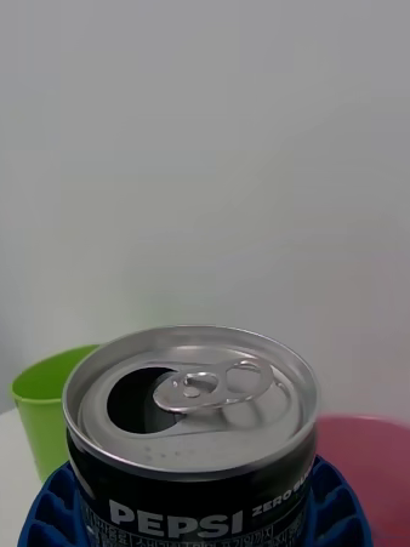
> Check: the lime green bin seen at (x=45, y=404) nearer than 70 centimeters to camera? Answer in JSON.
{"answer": true}
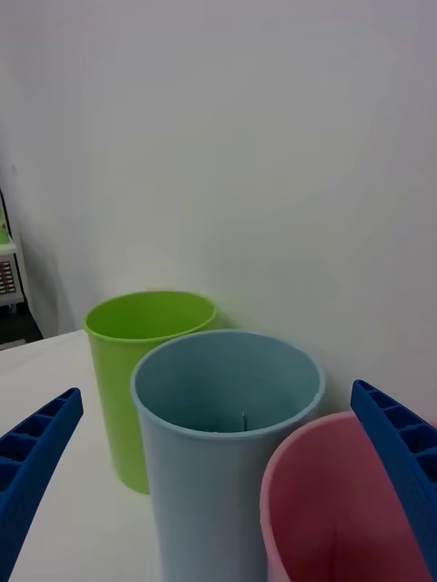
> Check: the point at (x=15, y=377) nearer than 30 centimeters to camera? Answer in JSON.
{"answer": false}
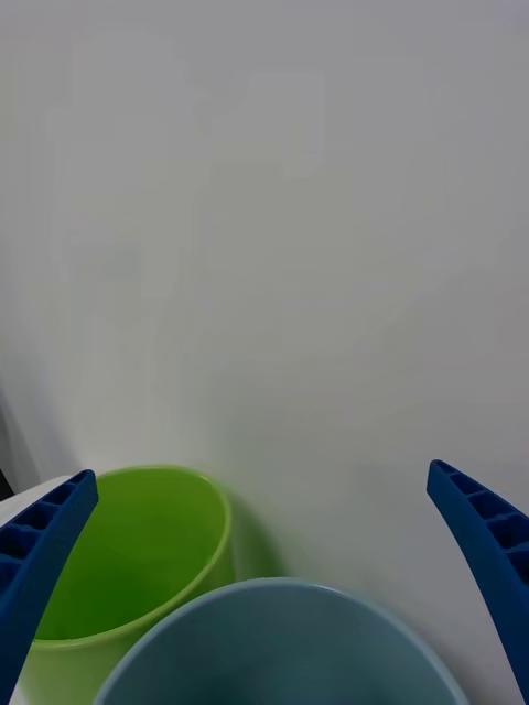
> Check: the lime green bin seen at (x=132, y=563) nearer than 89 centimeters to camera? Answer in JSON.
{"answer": true}
